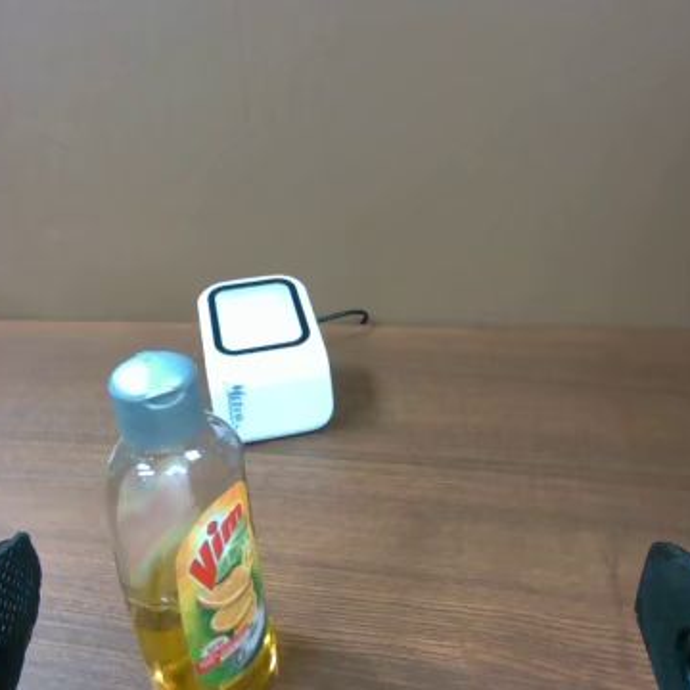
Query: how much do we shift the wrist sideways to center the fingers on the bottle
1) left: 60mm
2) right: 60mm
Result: 1)
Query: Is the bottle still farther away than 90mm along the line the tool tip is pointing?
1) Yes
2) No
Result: 1)
